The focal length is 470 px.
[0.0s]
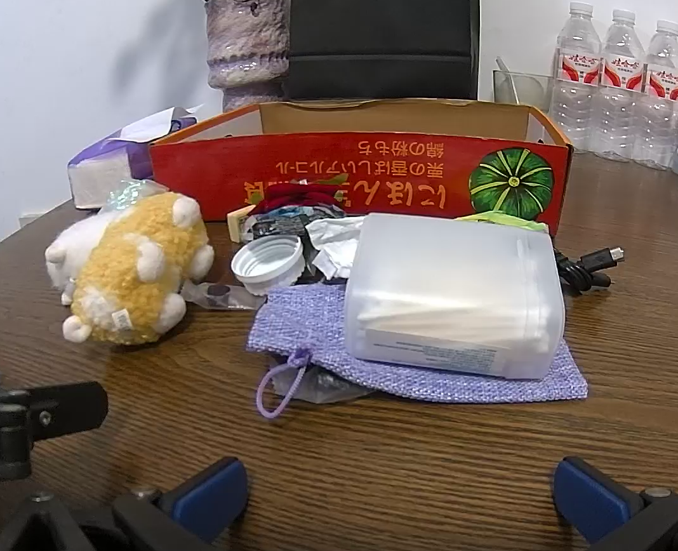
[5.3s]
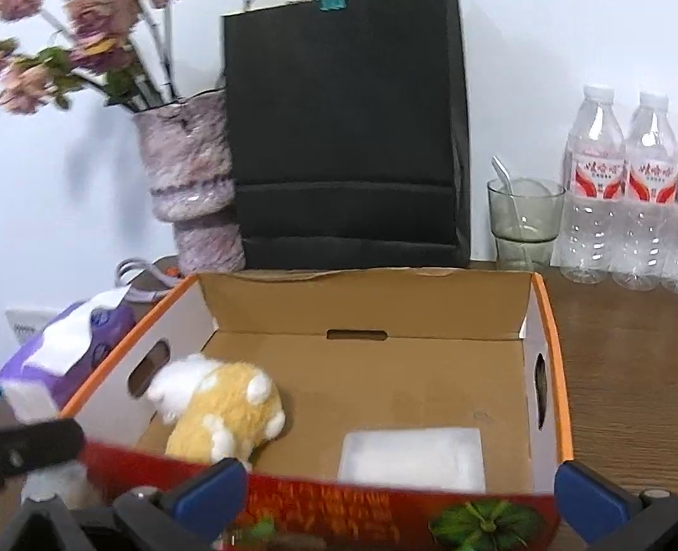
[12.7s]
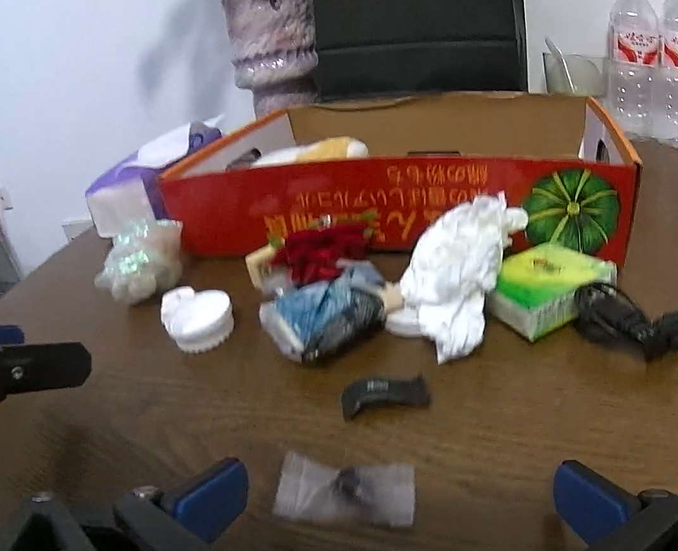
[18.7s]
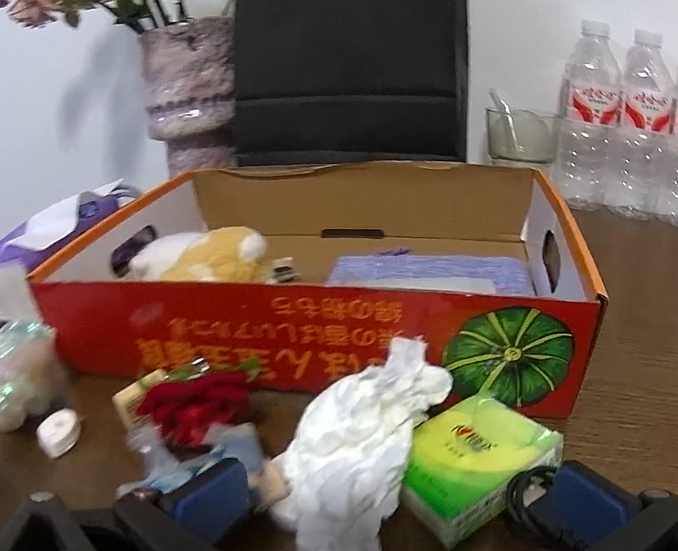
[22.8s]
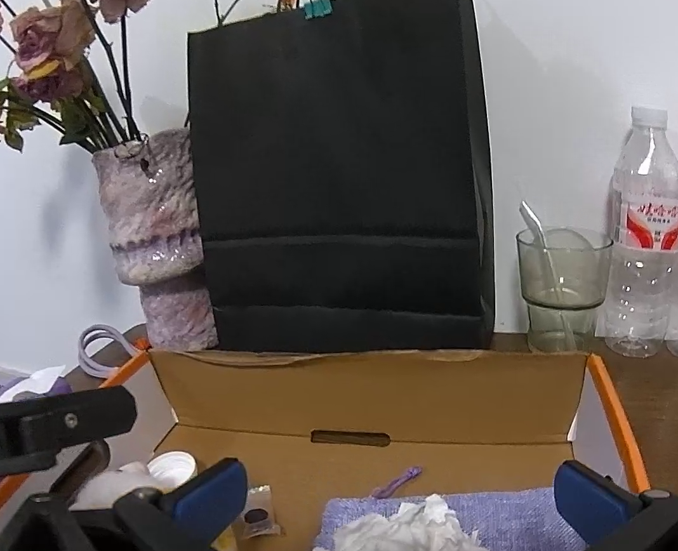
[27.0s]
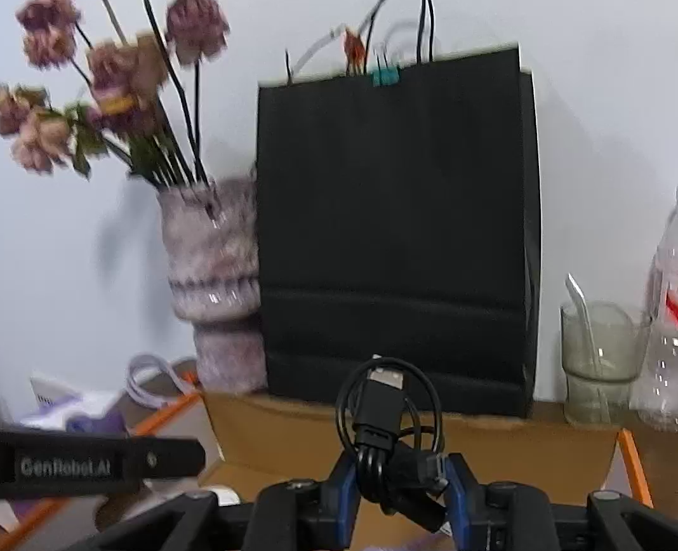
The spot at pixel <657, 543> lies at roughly 5.9 cm from the camera.
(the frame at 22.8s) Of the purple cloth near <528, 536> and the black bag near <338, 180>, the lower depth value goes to the purple cloth.
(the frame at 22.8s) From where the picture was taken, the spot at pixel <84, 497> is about 22.5 cm away.
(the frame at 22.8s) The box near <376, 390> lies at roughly 30.2 cm from the camera.
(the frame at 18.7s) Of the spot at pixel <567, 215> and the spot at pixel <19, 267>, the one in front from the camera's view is the spot at pixel <567, 215>.
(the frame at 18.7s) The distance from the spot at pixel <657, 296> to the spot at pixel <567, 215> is 13.1 cm.
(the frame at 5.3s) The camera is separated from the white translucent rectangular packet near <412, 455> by 25.3 cm.
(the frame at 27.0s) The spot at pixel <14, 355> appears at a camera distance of 114.2 cm.
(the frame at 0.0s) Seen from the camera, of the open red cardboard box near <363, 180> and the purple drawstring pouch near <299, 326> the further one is the open red cardboard box.
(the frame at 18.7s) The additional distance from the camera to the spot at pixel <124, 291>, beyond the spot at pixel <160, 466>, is 4.0 cm.
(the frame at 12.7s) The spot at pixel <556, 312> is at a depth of 21.0 cm.
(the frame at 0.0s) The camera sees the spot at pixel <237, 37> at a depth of 62.2 cm.
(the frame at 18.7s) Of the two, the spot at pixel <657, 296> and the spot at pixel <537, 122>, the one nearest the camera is the spot at pixel <657, 296>.
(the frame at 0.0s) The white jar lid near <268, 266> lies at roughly 25.4 cm from the camera.
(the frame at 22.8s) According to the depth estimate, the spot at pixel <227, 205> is 41.2 cm from the camera.
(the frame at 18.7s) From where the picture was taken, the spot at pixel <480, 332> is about 19.5 cm away.
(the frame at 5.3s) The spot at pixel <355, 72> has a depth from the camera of 43.5 cm.
